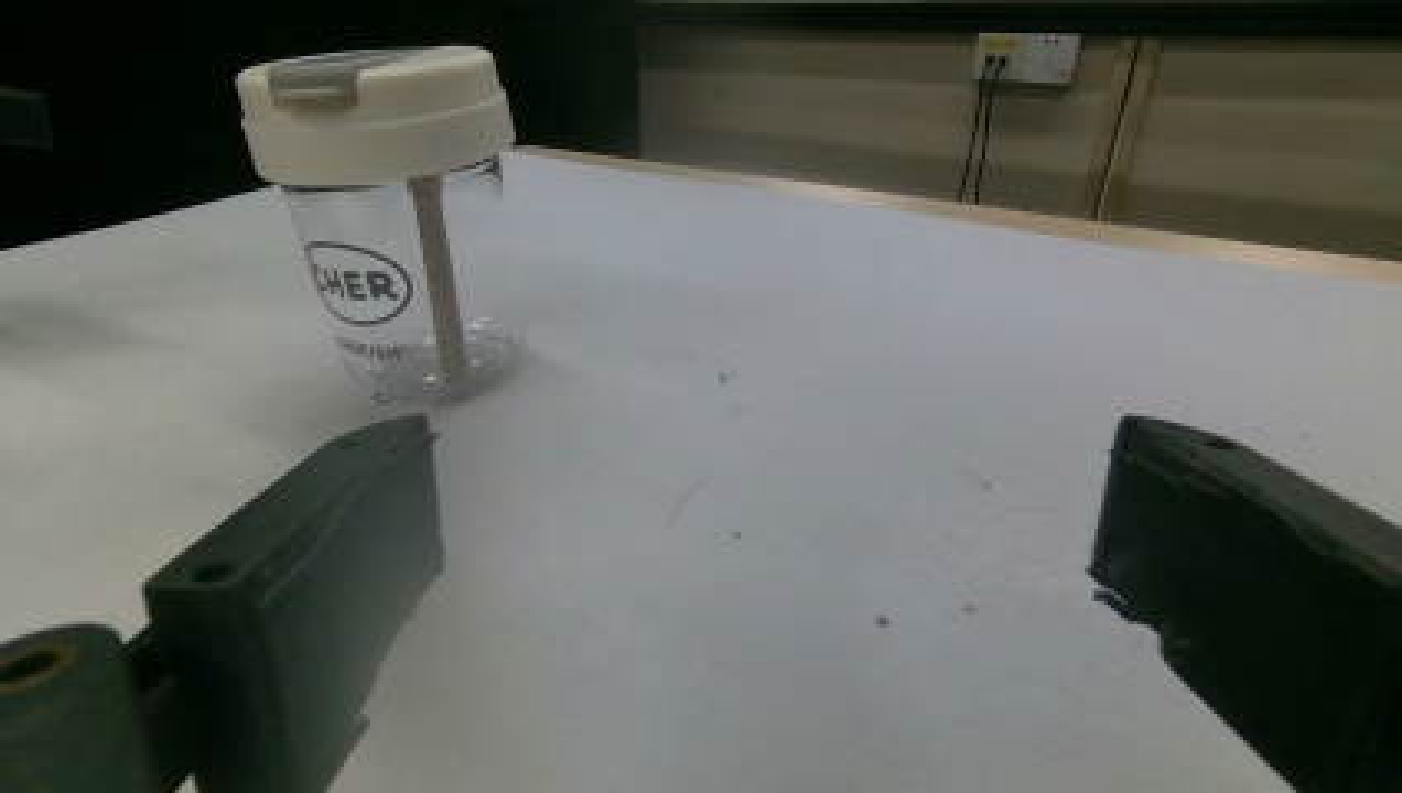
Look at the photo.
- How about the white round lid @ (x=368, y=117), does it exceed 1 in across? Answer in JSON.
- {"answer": true}
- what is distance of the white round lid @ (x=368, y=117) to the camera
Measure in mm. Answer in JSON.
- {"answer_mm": 210}
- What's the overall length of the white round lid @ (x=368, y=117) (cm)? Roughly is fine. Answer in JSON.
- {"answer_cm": 8}
